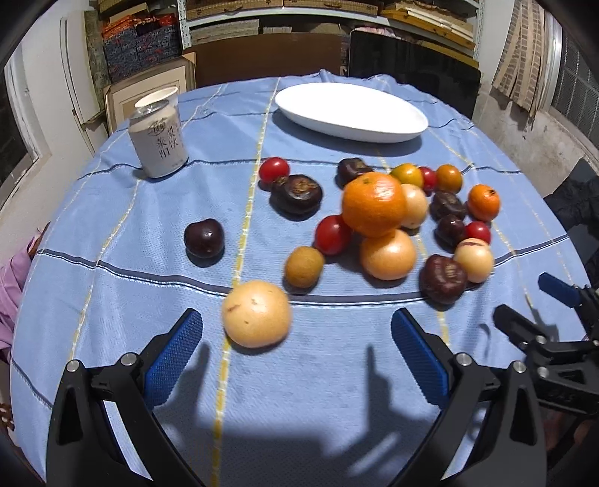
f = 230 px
The white platter — depth? No need to be exact.
0.36 m.
What distance separates the pale yellow fruit at pixel x=257, y=313 from the camera? No need to be exact.
0.12 m.
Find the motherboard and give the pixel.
Not in frame.
